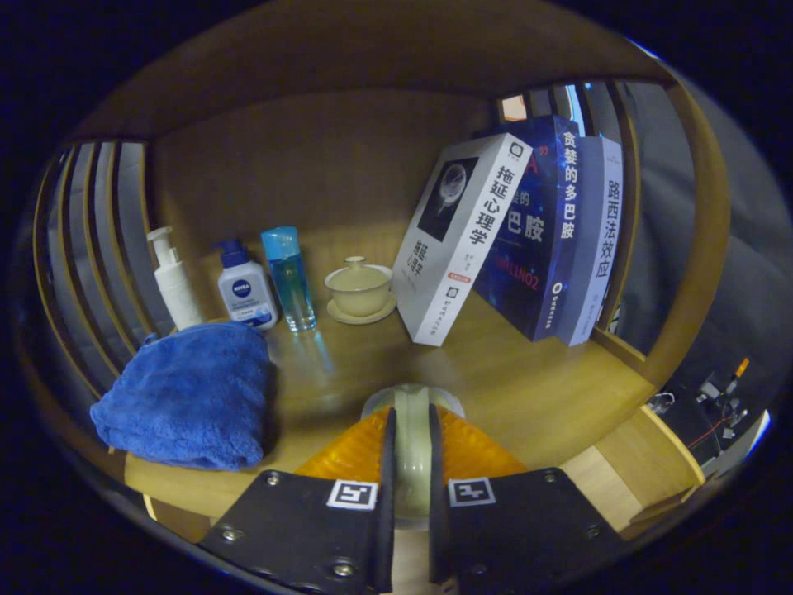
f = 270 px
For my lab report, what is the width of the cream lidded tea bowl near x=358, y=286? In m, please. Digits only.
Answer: 0.070
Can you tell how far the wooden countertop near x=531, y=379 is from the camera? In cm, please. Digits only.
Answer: 22.5
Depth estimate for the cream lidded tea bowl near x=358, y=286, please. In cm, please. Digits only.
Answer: 28.7
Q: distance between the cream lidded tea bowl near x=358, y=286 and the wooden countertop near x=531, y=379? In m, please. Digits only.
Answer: 0.207
